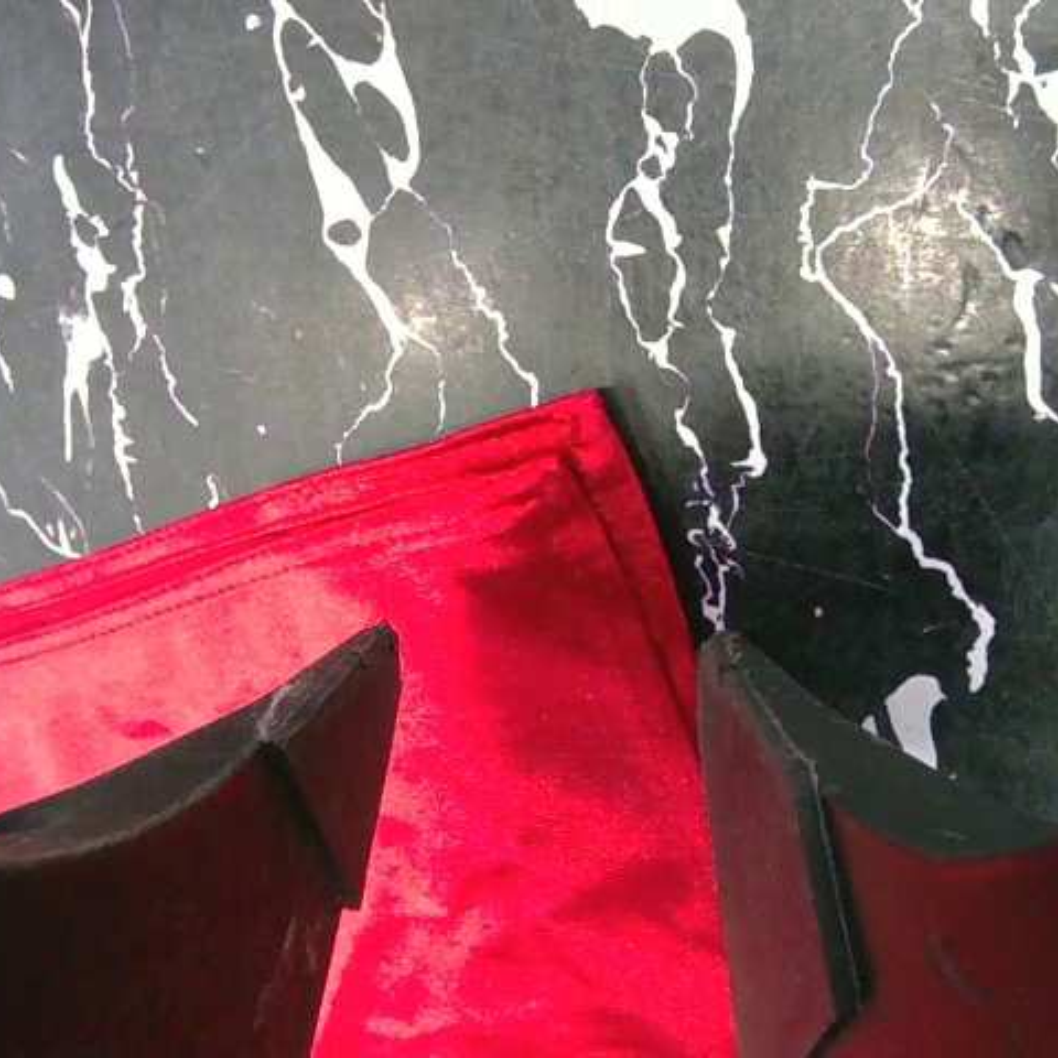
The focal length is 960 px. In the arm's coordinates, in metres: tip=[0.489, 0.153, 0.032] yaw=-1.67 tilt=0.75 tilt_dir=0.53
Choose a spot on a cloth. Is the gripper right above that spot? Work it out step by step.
Cloth: at (527, 946)
Spot straight below the gripper: (573, 628)
Gap right in the image ≈ -0.013 m
Gap up in the image ≈ -0.073 m
Image right, in the arm's axes = (cos(yaw), sin(yaw)) = (cos(-1.67), sin(-1.67)) = (-0.099, -0.995)
Image up, in the arm's axes = (-sin(yaw), cos(yaw)) = (0.995, -0.099)
Move = gap right · image right + gap up · image up = -0.013 · (-0.099, -0.995) + (-0.073) · (0.995, -0.099) = (-0.071, 0.020) m
Goal = tip + move = (0.489, 0.153) + (-0.071, 0.020) = (0.418, 0.173) m
Distance to move = √((-0.071)² + 0.020²) = 0.074 m
Lined up (within 0.02 m)? 0.074 ≥ 0.02, so no
